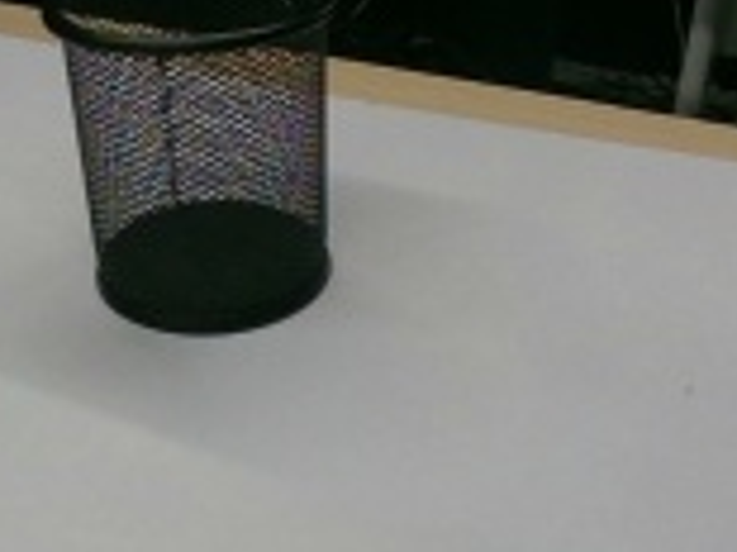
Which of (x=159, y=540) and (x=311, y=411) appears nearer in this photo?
(x=159, y=540)

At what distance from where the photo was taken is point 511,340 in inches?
13.18

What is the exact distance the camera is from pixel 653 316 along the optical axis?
0.349 metres

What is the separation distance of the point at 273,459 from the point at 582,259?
0.496 ft

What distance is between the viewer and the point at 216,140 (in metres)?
0.302

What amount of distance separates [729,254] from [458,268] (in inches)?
3.80

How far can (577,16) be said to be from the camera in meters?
2.087

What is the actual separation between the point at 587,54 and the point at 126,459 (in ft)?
6.431

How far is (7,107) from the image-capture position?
0.499m

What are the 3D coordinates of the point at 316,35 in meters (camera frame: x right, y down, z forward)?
(-0.016, -0.069, 0.307)

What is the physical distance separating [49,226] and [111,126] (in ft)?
0.356

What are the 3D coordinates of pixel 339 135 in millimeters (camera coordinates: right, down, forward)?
(-14, -62, 471)

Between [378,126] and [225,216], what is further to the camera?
[378,126]

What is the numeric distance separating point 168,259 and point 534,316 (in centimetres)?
12.1

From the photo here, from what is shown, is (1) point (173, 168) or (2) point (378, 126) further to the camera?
(2) point (378, 126)

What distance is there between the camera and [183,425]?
0.969ft

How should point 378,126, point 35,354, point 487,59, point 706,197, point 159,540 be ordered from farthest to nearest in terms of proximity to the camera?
point 487,59 > point 378,126 > point 706,197 > point 35,354 > point 159,540

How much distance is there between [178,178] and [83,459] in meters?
0.087

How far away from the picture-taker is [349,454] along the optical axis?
0.286 m

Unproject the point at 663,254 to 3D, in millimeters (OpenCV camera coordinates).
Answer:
(104, -7, 383)

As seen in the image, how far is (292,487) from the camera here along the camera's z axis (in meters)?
0.273

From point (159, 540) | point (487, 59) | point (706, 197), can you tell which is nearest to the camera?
point (159, 540)

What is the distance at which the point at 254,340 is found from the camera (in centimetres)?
33.2
